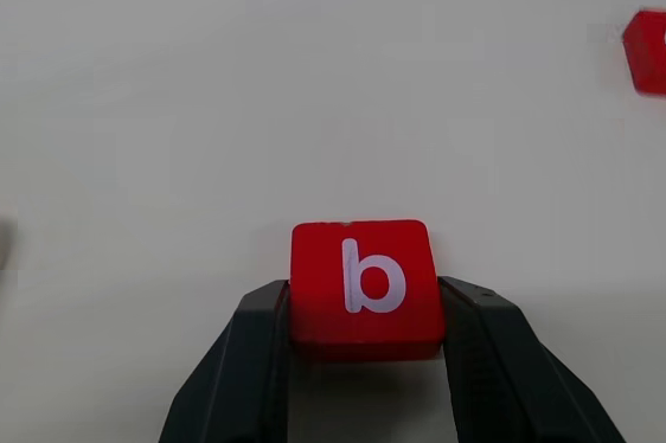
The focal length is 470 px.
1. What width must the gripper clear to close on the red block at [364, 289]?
~0.030 metres.
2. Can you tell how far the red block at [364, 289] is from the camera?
~0.094 metres.
